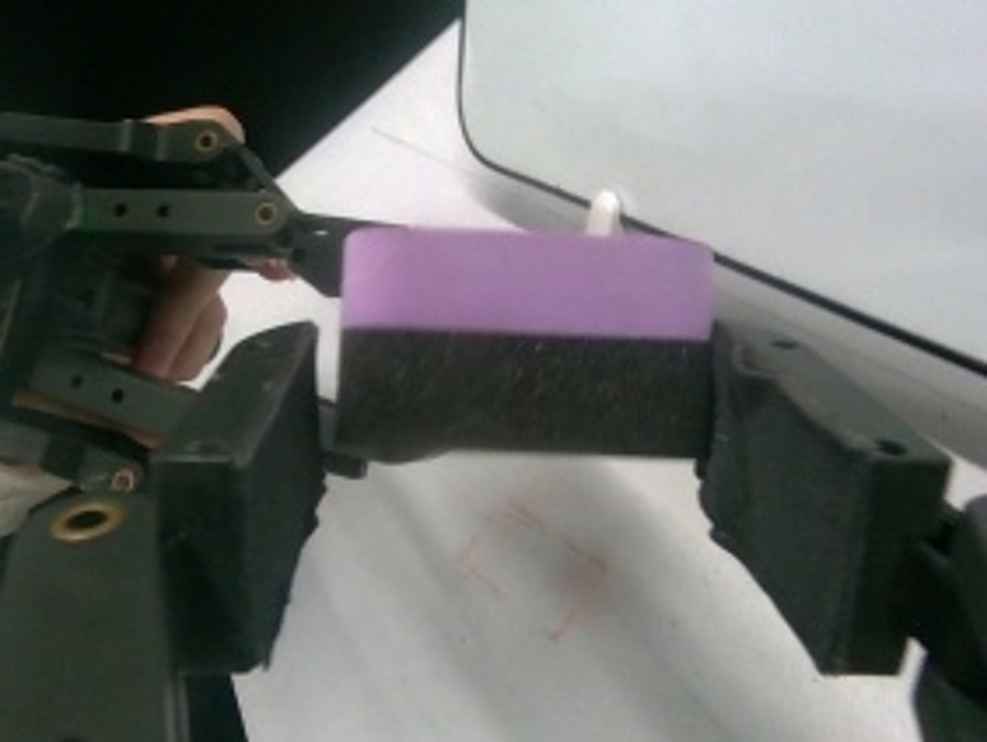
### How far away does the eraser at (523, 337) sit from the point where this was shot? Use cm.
~9.4 centimeters

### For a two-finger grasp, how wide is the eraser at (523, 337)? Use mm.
~27 millimeters

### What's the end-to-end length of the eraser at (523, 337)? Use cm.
~4.5 centimeters

